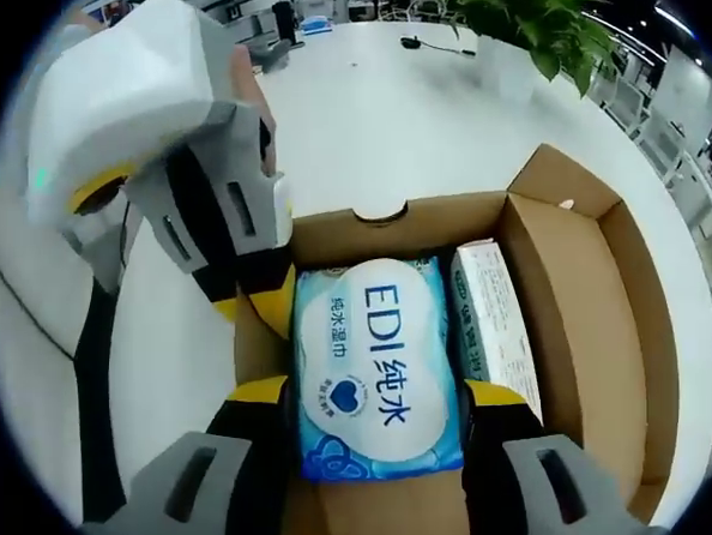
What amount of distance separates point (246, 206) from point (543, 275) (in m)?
0.147

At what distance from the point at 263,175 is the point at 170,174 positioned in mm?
47

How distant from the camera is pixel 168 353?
194mm

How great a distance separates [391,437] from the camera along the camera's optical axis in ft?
0.336

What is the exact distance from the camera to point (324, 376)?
0.396ft

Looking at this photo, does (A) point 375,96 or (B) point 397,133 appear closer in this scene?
(B) point 397,133

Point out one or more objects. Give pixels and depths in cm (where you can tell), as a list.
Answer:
- brown cardboard shoe box (589, 324)
- white carton (492, 324): 11.9 cm
- blue-and-white wet-wipe pack (378, 367): 11.9 cm

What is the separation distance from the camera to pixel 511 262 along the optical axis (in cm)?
13.2

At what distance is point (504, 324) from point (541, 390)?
4.6 centimetres

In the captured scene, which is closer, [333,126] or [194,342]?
[194,342]

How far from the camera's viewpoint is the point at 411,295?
136 mm

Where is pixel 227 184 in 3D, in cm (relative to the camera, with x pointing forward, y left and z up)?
(9.1, 5.3, 3.4)

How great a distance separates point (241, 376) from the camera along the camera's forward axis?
10.1 cm

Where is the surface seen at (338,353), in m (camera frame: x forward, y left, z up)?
(0.125, 0.009, -0.044)

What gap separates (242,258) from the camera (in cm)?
11.2

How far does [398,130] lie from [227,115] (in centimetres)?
29.0

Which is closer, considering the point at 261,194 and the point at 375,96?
the point at 261,194

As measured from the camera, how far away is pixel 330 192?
259mm
